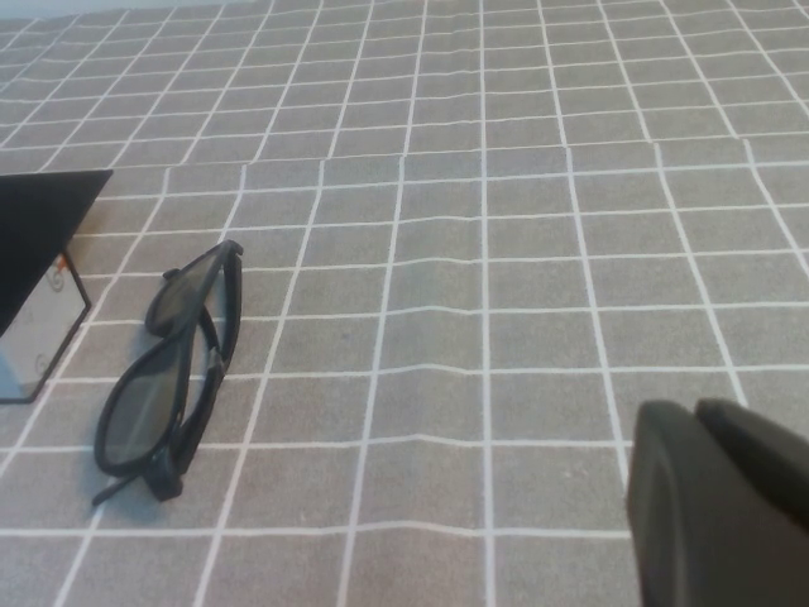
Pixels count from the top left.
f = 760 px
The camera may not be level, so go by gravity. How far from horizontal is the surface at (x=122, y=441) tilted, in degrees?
15
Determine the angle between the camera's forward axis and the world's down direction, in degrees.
51
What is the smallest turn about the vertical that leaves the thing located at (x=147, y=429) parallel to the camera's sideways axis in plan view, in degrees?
87
